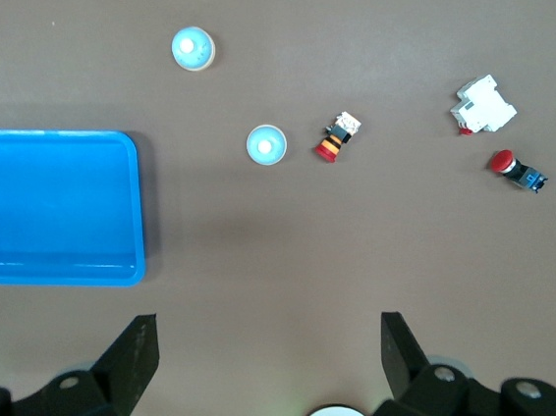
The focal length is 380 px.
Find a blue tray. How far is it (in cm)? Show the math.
Location: (59, 200)
Endpoints: (61, 130), (61, 285)
Span in the image = 285 - 130 = 155 px
True span ≈ 26.4 cm
Distance = focal length · true span / span in the image = 380 · 26.4 / 155 = 64.7 cm
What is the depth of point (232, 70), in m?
0.60
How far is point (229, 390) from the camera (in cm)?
70.8
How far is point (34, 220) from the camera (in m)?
0.65
